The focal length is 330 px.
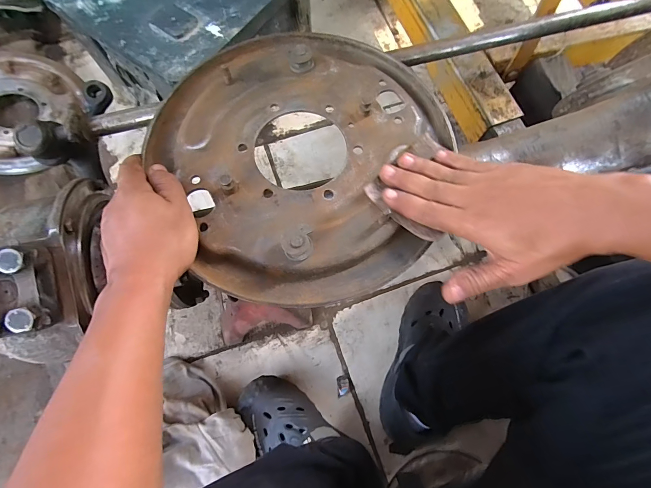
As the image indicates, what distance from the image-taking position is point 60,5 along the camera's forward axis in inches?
21.33

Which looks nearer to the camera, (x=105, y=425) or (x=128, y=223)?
(x=105, y=425)

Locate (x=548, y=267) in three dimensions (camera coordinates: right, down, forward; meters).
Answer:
(0.168, 0.017, 0.247)

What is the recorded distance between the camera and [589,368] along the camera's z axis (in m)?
0.260

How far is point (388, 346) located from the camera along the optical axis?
62.3 cm

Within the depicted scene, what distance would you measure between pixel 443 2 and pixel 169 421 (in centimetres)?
90.0

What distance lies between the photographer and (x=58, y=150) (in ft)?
1.202

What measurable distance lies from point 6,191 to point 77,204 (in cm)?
55.6

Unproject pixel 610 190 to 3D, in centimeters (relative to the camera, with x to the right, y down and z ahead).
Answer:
(19.1, -3.6, 22.0)

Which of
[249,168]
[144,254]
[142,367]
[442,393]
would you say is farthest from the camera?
[442,393]

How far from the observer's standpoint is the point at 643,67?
1.123 ft

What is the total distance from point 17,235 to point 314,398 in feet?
1.629

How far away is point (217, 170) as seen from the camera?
31.6 centimetres

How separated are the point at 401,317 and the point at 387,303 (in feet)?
0.126

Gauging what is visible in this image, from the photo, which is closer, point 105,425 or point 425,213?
point 105,425

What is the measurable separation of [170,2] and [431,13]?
47.2cm

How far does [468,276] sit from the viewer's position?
26.8 centimetres

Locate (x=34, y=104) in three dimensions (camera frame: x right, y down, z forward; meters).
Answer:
(-0.620, -0.298, 0.700)

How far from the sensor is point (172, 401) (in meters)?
0.521

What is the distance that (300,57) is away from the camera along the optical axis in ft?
1.117

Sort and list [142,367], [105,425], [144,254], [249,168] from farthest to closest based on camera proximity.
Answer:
[249,168] → [144,254] → [142,367] → [105,425]

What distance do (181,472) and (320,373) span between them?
259 millimetres

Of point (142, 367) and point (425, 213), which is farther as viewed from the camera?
point (425, 213)
